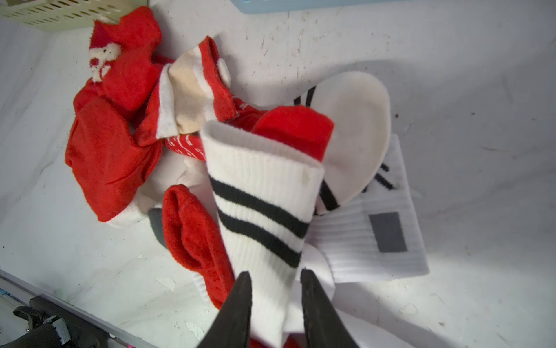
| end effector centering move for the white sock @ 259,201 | 1 cm to the left / 3 cm up |
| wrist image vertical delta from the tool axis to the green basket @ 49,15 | 13 cm up |
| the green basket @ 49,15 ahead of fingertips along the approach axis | 18 cm |
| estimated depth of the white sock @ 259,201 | 9 cm |
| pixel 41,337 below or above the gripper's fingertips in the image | below |
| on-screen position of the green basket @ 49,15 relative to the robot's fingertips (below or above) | above |
